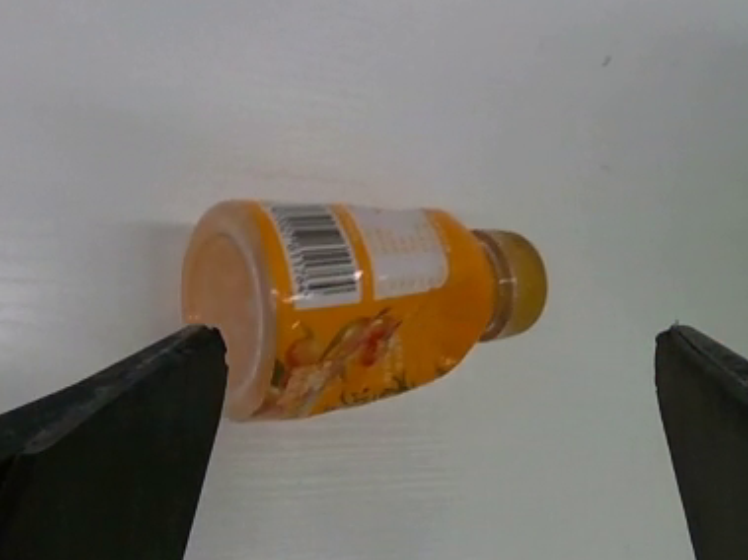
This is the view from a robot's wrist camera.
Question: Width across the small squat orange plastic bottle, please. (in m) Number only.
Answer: 0.059

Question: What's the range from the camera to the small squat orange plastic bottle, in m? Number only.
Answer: 0.204

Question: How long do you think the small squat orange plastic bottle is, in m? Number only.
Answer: 0.119

